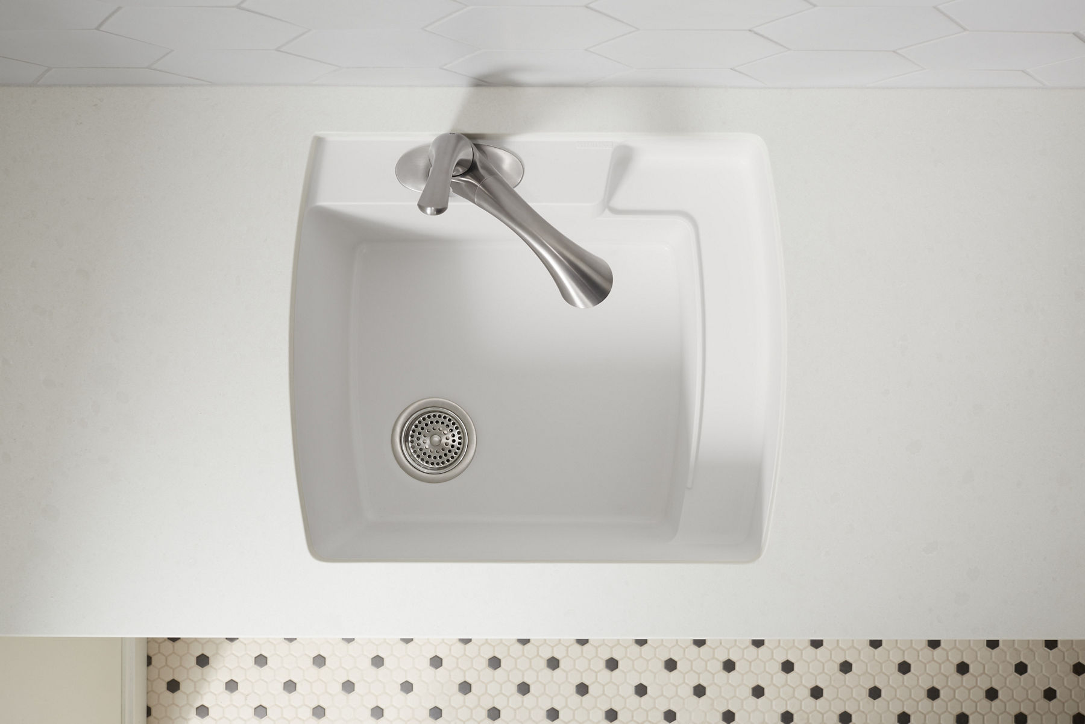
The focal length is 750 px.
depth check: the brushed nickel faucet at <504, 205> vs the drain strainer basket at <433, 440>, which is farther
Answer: the drain strainer basket
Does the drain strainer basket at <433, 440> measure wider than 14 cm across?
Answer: no
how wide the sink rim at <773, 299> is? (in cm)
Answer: 58.4 cm
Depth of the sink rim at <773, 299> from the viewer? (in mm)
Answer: 883 mm
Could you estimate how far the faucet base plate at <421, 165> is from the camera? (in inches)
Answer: 34.7 in
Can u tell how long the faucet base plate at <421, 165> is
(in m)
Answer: 0.149 m
